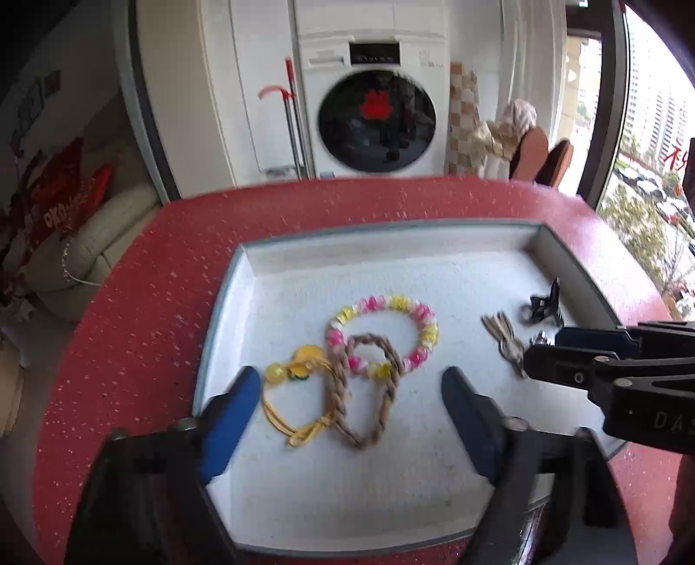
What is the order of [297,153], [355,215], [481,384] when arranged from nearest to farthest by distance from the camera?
[481,384] < [355,215] < [297,153]

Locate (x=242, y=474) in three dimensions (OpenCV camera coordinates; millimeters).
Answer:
(-62, 101, 120)

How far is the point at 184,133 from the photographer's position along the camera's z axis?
0.680 meters

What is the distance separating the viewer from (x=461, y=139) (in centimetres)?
101.3

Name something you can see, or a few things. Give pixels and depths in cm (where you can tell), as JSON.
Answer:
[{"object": "yellow cord band", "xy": [300, 404]}, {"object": "sofa", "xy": [87, 243]}, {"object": "braided rope band", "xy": [369, 391]}, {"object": "white tray", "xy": [303, 273], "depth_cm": 22.6}, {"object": "pink-and-yellow bead bracelet", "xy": [386, 330]}, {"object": "washing machine", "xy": [373, 113], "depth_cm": 90.2}]

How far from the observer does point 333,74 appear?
777mm

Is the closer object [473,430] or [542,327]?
[473,430]

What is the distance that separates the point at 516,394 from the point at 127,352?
0.318m

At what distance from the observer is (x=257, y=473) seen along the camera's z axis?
0.397ft

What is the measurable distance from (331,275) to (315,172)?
3.510 ft

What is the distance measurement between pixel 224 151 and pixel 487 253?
0.911 m

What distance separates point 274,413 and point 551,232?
0.919 ft

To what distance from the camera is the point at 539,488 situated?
9.6 centimetres

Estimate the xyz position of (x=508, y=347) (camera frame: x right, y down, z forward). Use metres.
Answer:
(0.110, 0.035, 0.161)

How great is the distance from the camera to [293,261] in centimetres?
22.1

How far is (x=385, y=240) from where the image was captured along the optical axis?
216 mm

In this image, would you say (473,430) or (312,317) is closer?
(473,430)

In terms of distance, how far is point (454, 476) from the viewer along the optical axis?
4.46 inches
